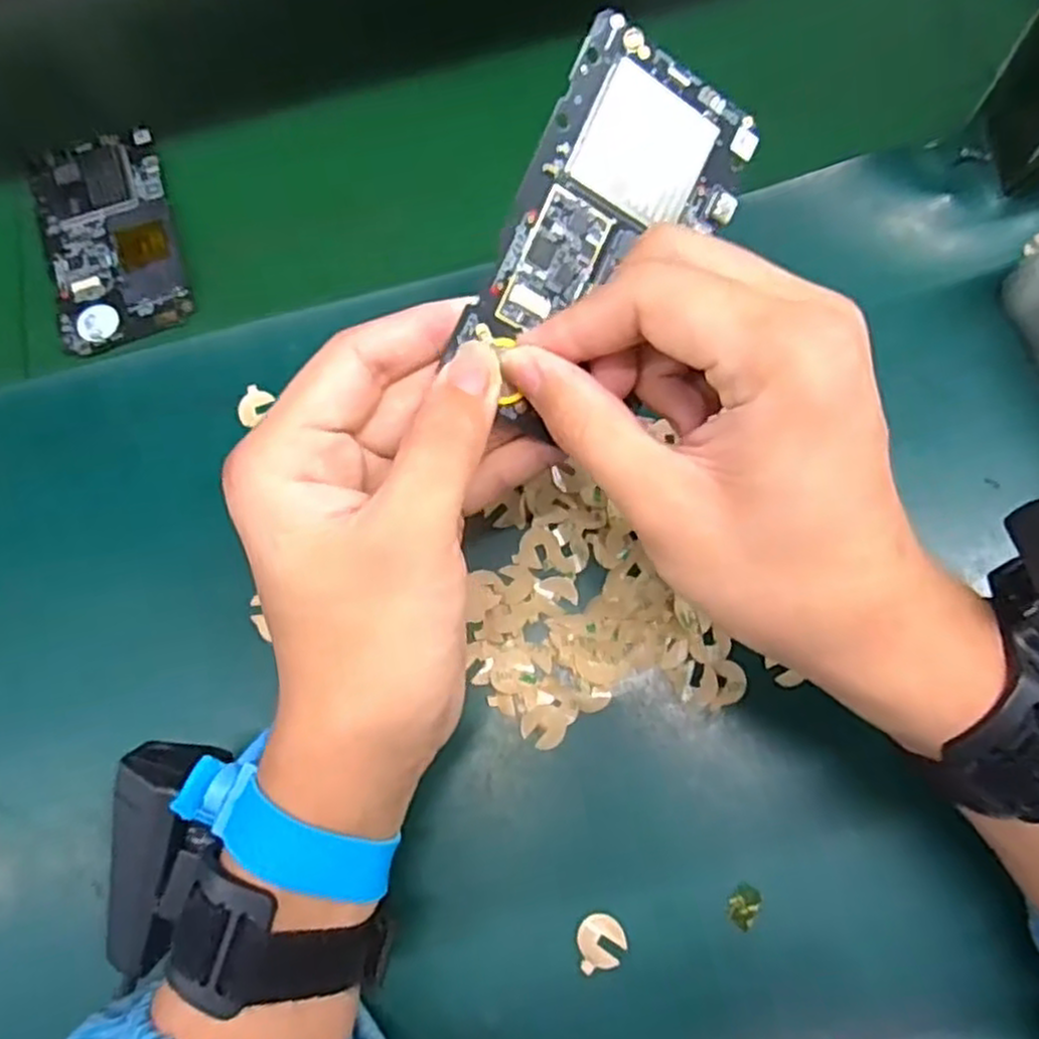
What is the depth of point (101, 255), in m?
0.395
